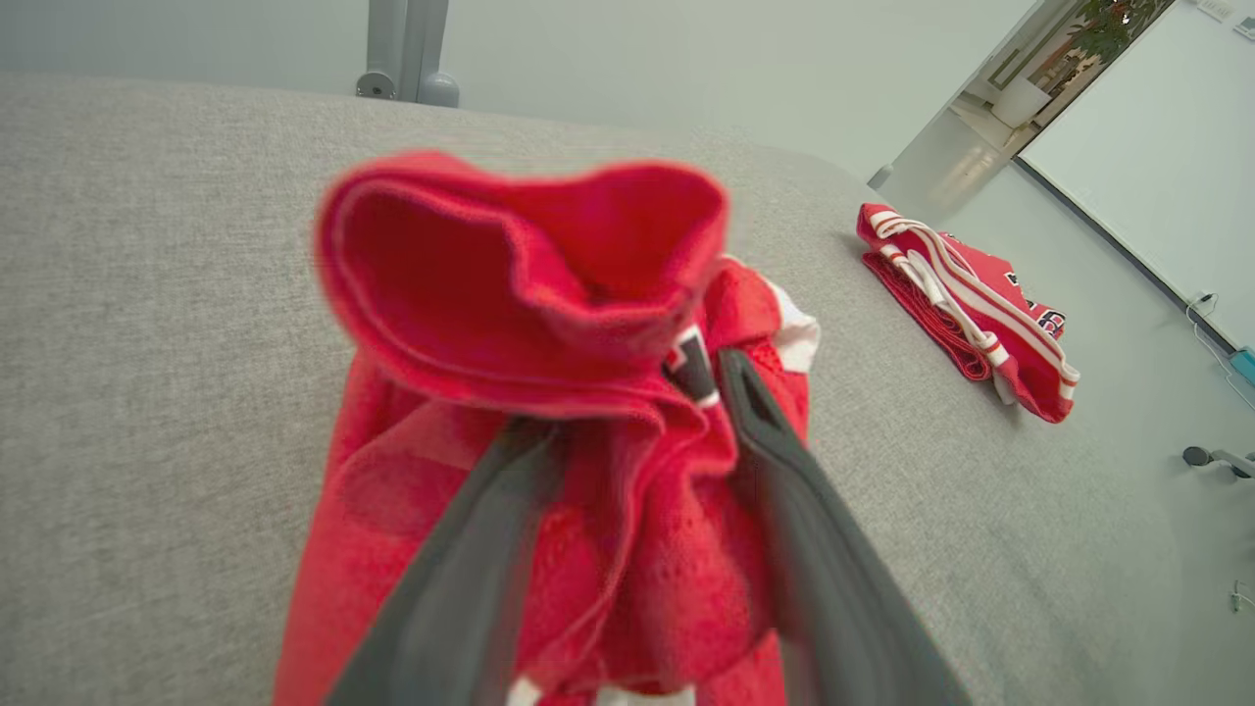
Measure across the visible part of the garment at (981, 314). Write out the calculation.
Actual size ≈ 17.2 cm
Edge pixels: (865, 204), (1071, 399)
Apparent size = √((1071 − 865)² + (399 − 204)²) = 284 px
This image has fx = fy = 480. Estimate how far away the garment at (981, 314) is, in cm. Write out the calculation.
Distance from the camera = focal length × actual size ÷ apparent size = 480 × 17.2 ÷ 284 = 29.1 cm
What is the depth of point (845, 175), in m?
0.503
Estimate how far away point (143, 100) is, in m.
0.181
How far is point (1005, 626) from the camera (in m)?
0.192
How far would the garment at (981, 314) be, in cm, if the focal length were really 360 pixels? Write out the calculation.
Distance from the camera = focal length × actual size ÷ apparent size = 360 × 17.2 ÷ 284 = 21.8 cm
